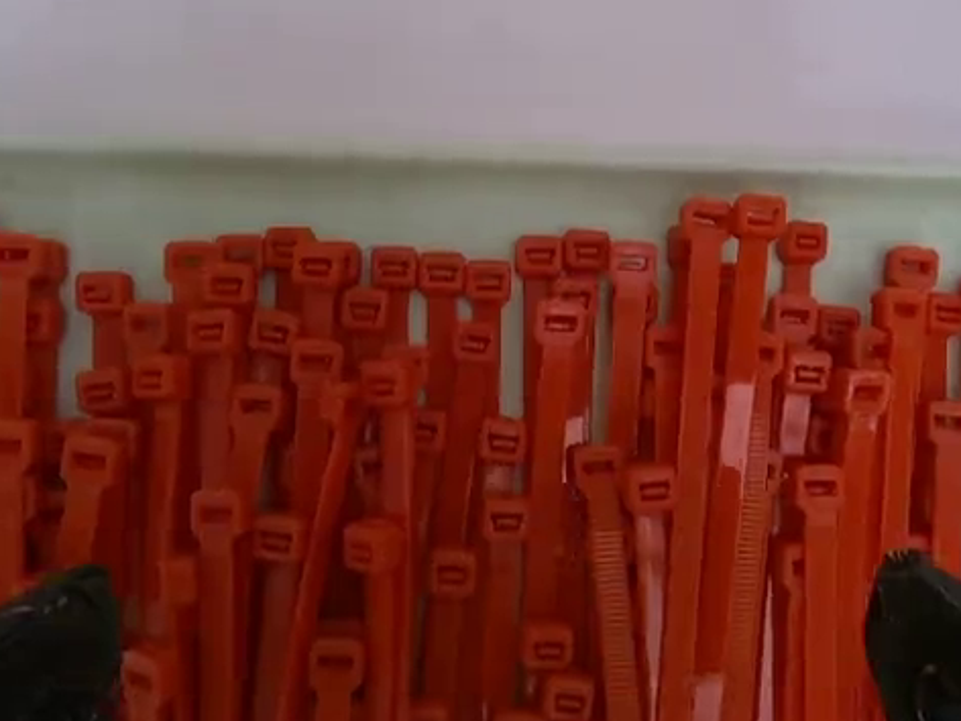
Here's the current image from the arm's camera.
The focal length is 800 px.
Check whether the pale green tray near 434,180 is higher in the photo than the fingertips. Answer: Yep.
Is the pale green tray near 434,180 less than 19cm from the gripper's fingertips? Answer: Yep.
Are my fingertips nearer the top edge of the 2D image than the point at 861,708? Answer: Yep.
